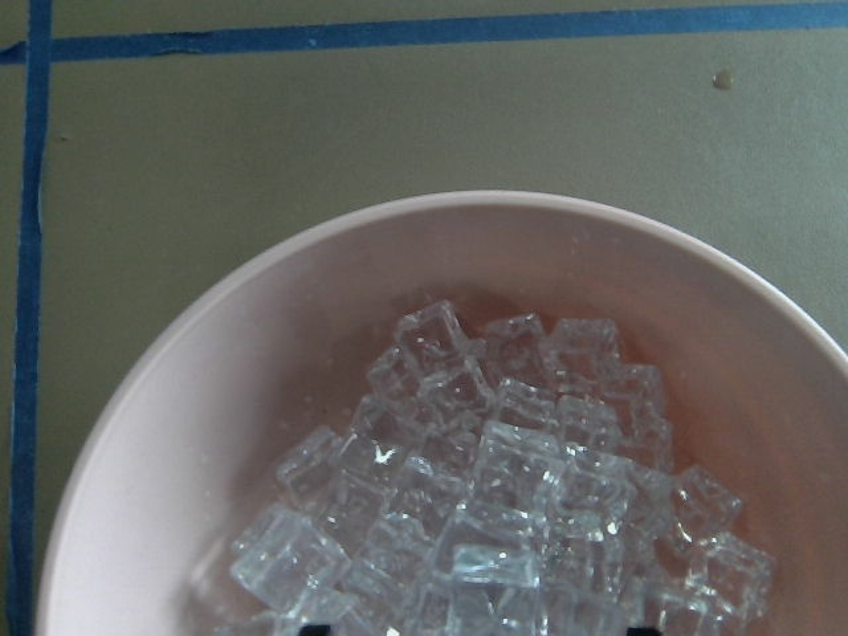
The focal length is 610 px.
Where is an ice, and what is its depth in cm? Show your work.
Position in the image: (305, 473)
Endpoints: (293, 504), (321, 425)
Size in pixels = √((321 − 293)² + (504 − 425)²) = 84 px
True size ≈ 2.6 cm
Distance = focal length × true size ÷ size in pixels = 610 × 2.6 ÷ 84 = 18.9 cm
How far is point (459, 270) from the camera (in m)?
0.173
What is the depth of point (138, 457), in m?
0.152
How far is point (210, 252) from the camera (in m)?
0.240
